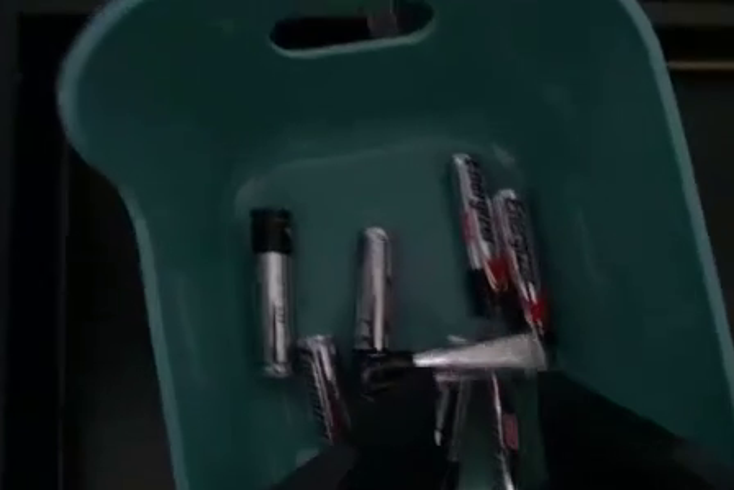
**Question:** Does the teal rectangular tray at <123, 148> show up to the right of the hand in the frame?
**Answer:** no

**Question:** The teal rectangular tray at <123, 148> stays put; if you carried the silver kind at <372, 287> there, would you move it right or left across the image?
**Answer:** left

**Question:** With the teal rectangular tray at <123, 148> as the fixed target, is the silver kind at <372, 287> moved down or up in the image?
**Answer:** up

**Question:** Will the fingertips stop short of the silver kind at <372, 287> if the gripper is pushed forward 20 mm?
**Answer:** yes

